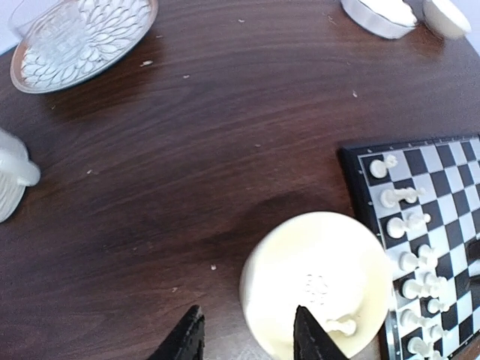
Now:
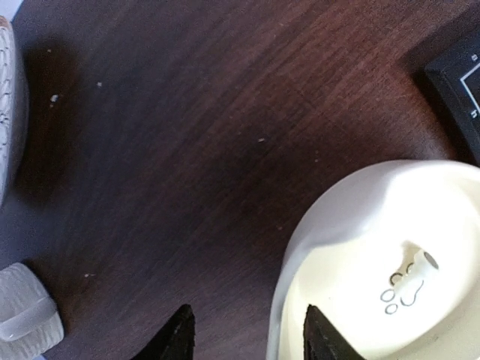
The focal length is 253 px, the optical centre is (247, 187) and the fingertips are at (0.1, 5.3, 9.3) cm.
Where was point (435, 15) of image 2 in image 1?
[360, 131]
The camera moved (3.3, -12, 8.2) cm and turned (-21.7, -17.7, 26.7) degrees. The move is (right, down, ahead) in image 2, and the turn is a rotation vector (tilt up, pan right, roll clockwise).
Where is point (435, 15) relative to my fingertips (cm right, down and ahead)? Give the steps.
Match in image 1: (360, 131)
Lens distortion: too large to triangulate
Depth by eye ≈ 8.7 cm
Right of the camera ≈ 10.0 cm
Down from the camera ≈ -9.2 cm
Offset = (right, down, depth) - fingertips = (10.0, -9.2, 8.7) - (0.1, 5.3, 9.3) = (9.9, -14.5, -0.6) cm
Between the fingers? no
